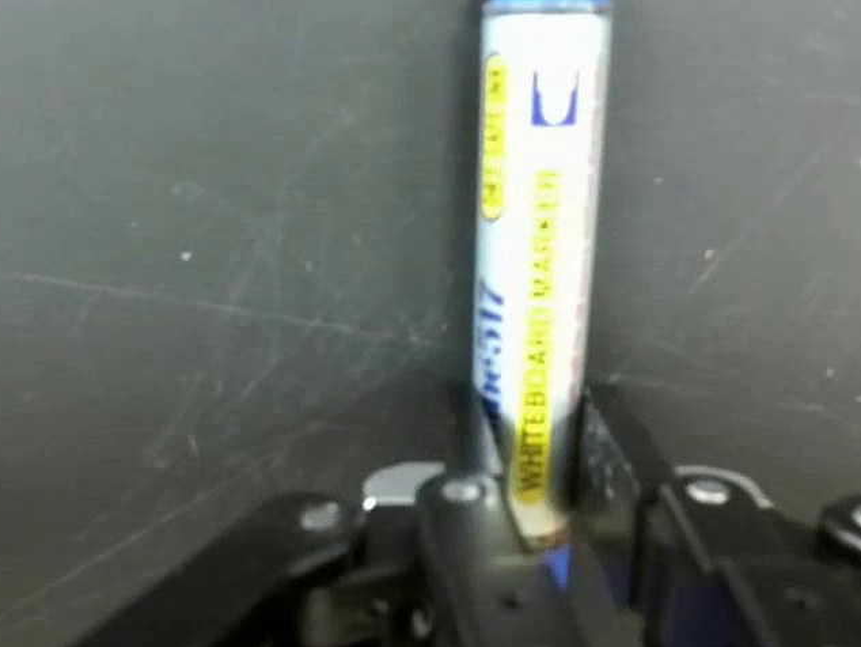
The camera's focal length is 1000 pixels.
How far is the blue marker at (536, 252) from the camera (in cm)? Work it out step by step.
True span ~ 1.8 cm
Endpoints: (475, 249), (592, 256)
Apparent span = sqrt((592 - 475)**2 + (256 - 249)**2) = 117 px
Depth = focal length * true span / apparent span = 1000 * 1.8 / 117 = 15.4 cm
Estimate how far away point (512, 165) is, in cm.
14.9
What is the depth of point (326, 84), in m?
0.162
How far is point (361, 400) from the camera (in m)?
0.179
